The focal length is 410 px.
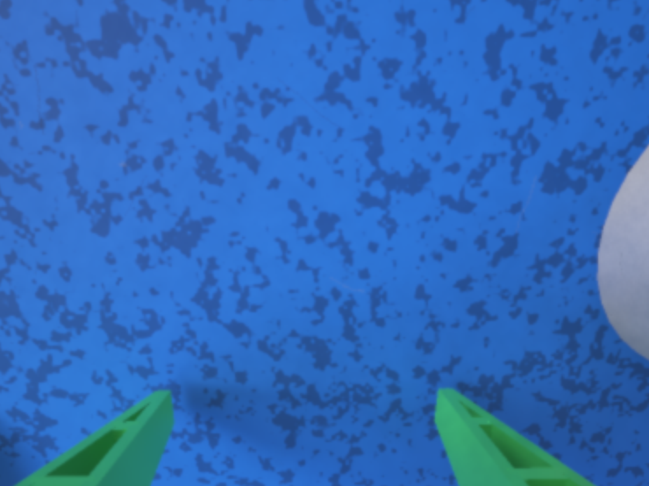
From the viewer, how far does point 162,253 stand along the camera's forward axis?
10.5cm

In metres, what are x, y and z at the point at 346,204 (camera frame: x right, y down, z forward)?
(0.005, -0.009, 0.104)

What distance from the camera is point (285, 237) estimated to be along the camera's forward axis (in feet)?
0.344

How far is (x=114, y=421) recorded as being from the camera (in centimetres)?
8.9

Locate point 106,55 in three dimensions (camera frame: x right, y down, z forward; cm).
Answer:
(-4.8, -4.0, 9.5)

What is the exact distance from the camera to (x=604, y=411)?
12.0 centimetres

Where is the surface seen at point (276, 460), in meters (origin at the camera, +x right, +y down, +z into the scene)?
(-0.015, 0.068, 0.120)

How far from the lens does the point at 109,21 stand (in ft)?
0.308

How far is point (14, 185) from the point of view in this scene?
0.100 m

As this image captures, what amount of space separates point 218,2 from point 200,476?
0.127 m

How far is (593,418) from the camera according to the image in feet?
0.395

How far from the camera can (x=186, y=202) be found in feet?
0.335

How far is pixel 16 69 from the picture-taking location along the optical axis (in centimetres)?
9.5
